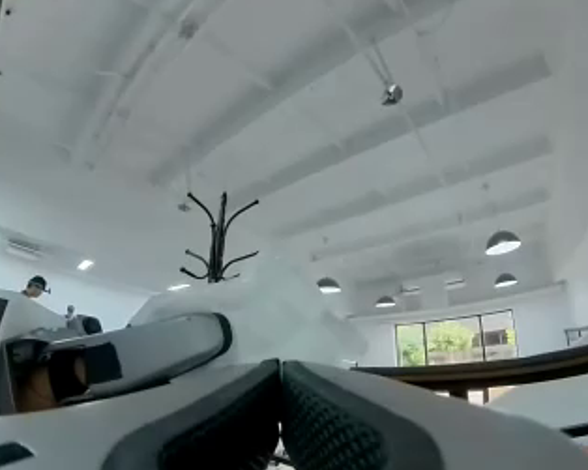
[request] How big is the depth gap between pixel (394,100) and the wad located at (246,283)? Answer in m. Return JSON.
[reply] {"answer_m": 2.09}
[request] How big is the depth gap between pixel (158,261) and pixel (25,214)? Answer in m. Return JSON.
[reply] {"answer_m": 2.20}
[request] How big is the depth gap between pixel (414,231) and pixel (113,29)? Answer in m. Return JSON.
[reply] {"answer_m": 4.11}
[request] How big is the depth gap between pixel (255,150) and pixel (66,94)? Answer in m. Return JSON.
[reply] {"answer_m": 1.59}
